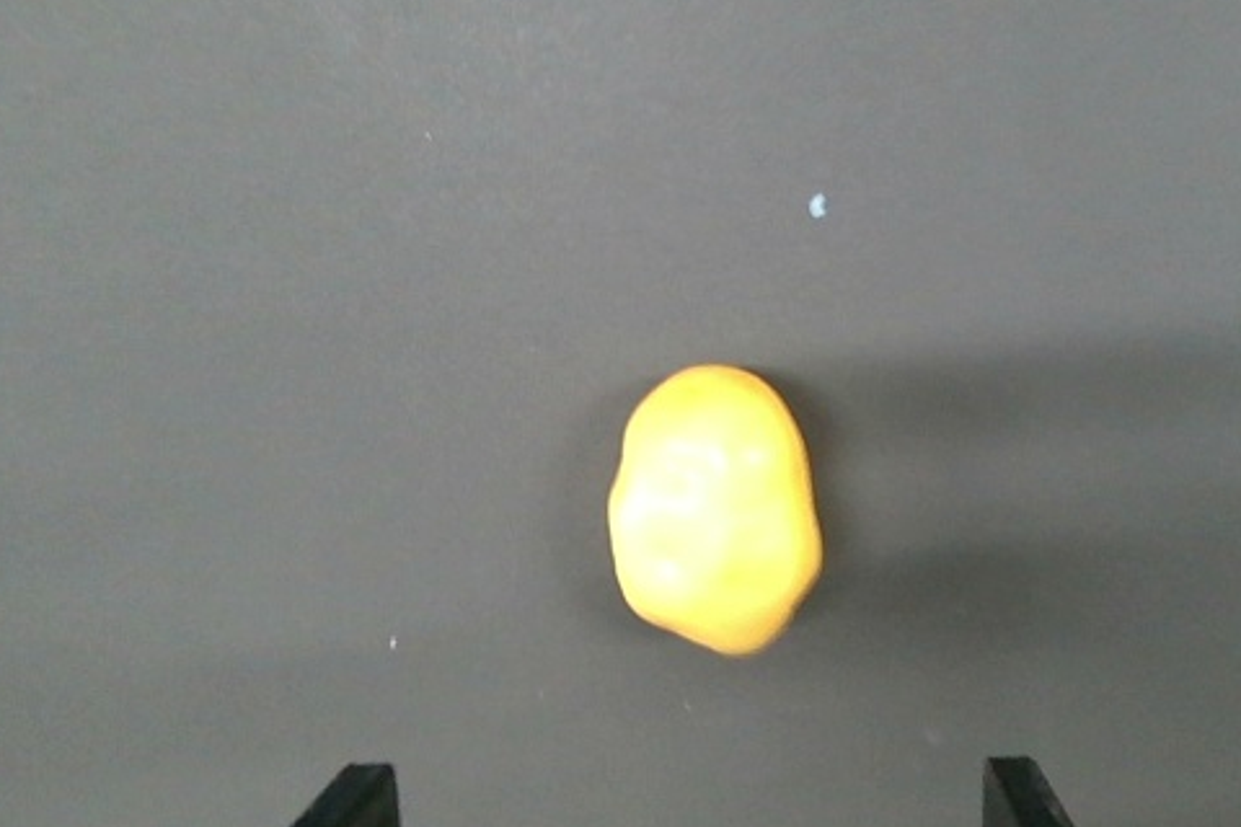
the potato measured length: 9.4cm
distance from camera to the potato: 30.4cm
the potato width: 6.6cm
